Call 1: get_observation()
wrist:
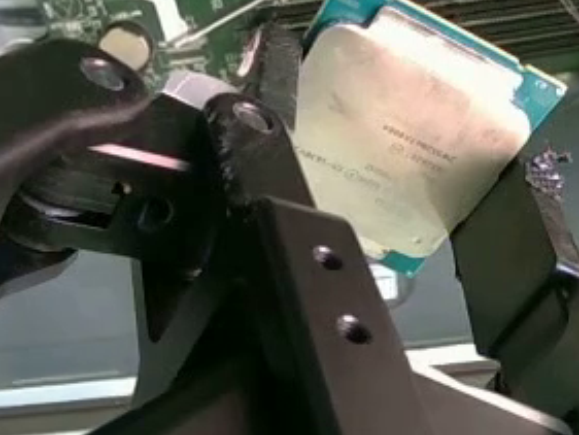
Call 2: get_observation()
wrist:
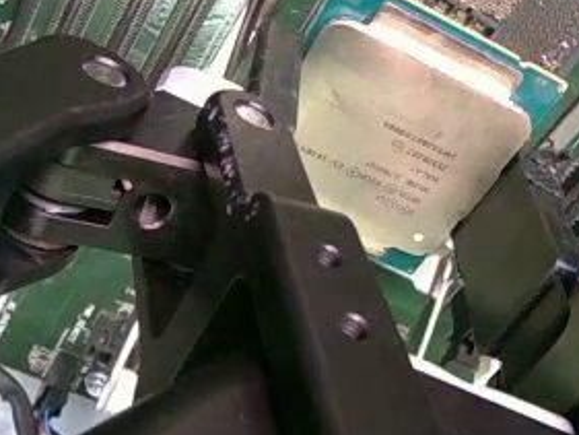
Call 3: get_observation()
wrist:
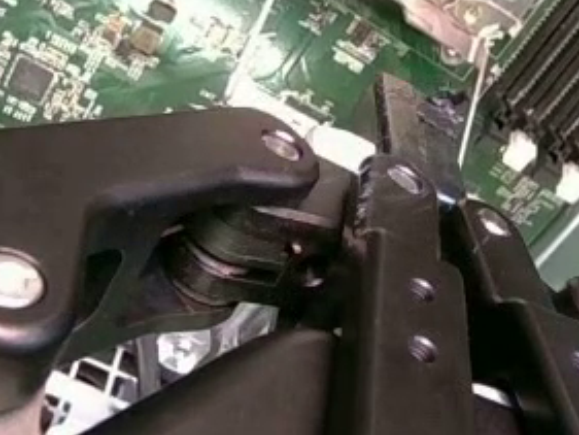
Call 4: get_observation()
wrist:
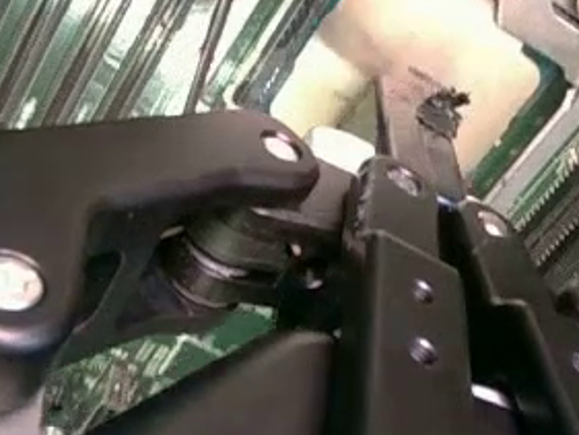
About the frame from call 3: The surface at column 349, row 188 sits 12.8 cm from the camera.
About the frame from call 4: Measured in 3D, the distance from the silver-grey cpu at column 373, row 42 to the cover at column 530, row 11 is 3.0 cm.
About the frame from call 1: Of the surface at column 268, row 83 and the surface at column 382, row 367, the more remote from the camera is the surface at column 268, row 83.
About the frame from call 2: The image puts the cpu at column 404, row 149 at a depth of 14.8 cm.
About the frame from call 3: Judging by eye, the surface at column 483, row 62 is 21.7 cm from the camera.
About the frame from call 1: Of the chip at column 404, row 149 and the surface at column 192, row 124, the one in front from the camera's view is the surface at column 192, row 124.
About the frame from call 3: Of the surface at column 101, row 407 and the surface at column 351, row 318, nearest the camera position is the surface at column 351, row 318.
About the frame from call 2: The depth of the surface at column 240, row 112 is 11.4 cm.
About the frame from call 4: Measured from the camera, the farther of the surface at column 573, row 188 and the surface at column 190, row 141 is the surface at column 573, row 188.
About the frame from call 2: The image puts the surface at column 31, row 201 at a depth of 10.2 cm.
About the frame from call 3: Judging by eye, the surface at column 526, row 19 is 22.4 cm from the camera.
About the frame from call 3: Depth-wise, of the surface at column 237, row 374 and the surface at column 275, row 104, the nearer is the surface at column 237, row 374.
